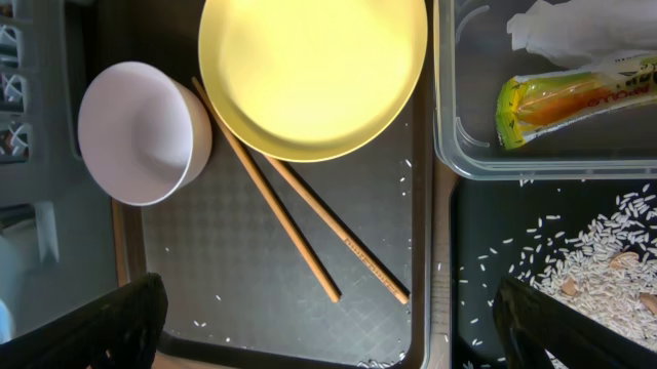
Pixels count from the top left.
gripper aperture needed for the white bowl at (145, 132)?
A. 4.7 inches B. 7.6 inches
A.
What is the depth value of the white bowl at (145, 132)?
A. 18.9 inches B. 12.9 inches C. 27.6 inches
B.
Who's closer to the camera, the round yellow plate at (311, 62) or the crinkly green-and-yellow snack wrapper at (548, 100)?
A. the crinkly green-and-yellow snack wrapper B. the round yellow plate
A.
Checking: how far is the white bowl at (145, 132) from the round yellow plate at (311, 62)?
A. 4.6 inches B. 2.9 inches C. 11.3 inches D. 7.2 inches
D.
